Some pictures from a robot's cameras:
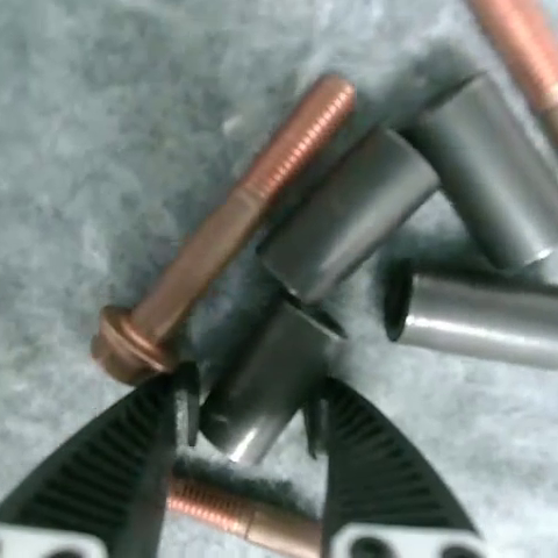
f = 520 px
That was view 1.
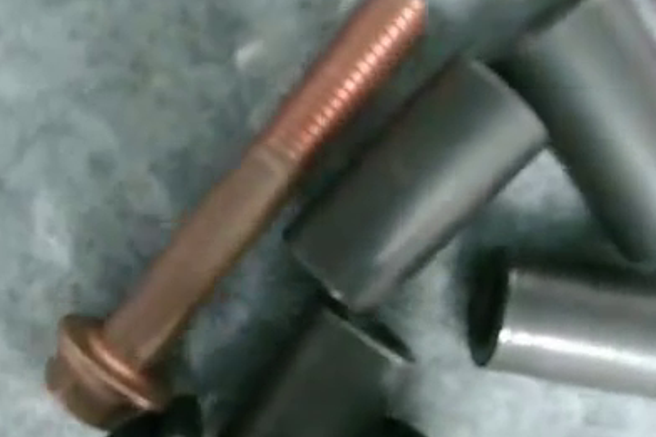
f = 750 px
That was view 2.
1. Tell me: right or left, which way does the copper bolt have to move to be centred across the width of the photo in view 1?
right
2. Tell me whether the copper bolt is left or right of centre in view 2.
left
